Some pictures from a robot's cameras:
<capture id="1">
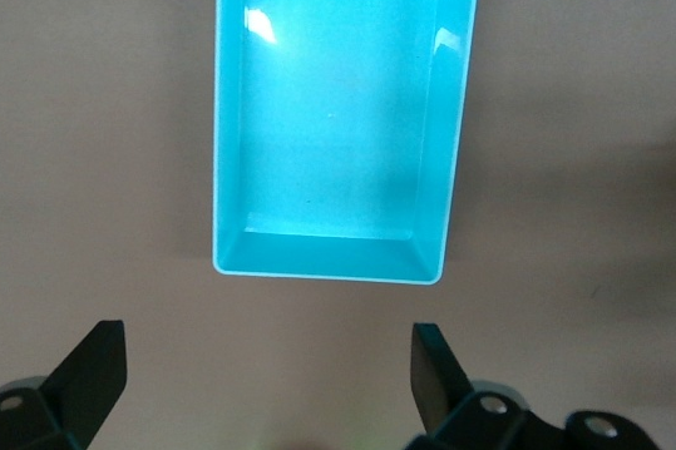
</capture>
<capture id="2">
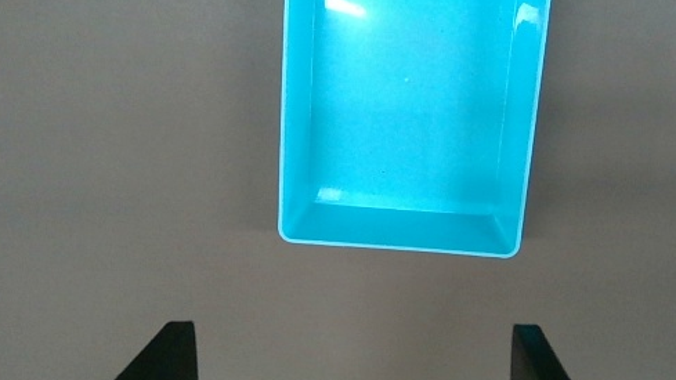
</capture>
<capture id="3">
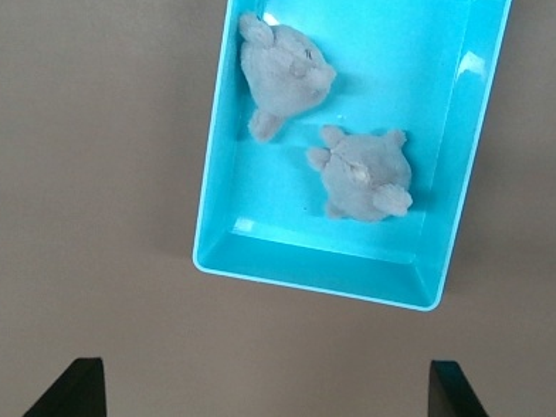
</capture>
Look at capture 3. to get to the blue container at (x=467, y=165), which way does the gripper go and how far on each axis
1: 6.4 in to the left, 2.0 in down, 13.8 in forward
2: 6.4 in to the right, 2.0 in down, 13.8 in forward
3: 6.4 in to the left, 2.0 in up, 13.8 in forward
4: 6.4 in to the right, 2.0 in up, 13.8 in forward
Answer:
4
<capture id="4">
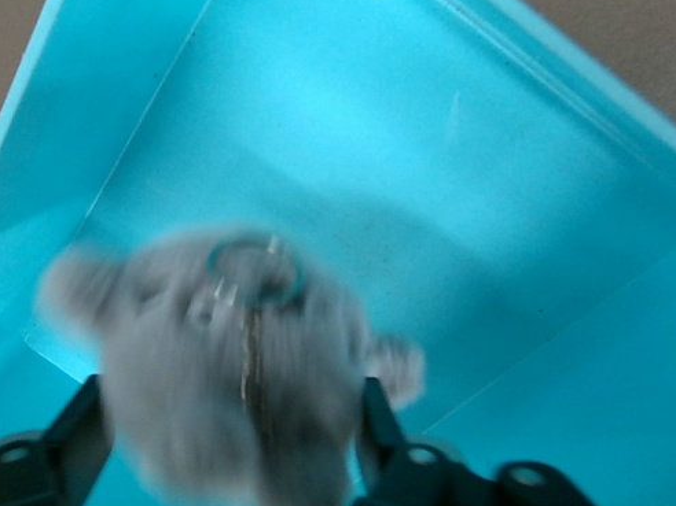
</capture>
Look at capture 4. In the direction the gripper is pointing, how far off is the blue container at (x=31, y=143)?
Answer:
0.5 in
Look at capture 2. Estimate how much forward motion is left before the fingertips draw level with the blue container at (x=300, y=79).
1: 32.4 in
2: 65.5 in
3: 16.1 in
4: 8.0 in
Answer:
3
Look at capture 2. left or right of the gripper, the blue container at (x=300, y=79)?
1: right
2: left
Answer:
2
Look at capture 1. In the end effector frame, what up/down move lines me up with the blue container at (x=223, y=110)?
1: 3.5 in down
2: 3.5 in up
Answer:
2
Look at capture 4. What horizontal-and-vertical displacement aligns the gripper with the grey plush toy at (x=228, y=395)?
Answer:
0.0 in to the left, 0.6 in up
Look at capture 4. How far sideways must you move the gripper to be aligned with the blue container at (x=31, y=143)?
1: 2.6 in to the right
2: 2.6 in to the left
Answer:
2
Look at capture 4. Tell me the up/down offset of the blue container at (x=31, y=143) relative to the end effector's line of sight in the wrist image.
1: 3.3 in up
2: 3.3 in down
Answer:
1
